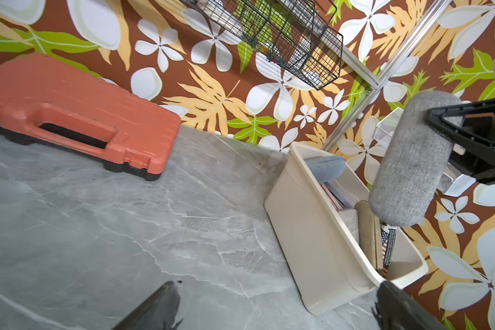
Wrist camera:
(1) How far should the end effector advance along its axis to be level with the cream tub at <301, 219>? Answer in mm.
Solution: 270
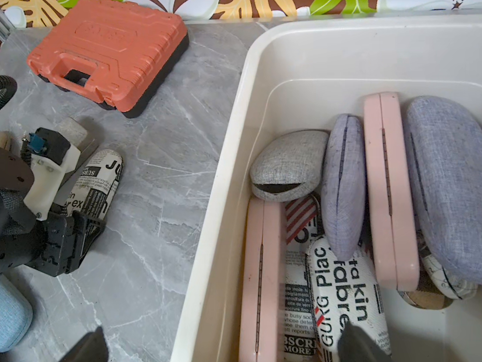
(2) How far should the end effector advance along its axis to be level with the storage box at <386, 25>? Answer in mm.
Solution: 210
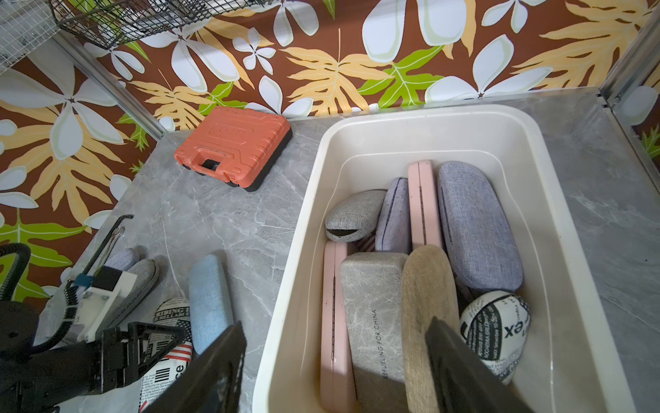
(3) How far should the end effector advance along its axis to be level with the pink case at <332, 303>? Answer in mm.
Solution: 119
